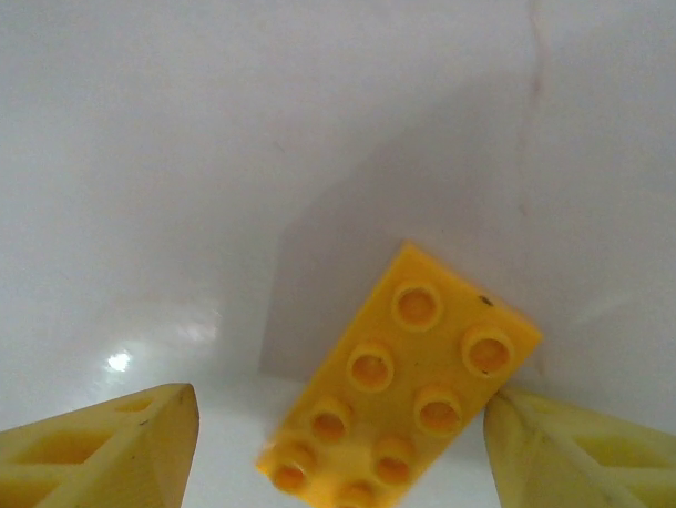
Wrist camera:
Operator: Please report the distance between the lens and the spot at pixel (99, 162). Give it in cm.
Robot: Depth: 10.0 centimetres.
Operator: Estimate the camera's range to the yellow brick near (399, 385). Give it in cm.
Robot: Approximately 9.0 centimetres.
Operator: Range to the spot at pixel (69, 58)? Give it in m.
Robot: I'd say 0.096 metres.
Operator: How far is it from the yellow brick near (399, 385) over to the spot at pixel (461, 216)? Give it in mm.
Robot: Estimated: 37 millimetres.
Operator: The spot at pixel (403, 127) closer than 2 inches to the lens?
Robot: Nope.
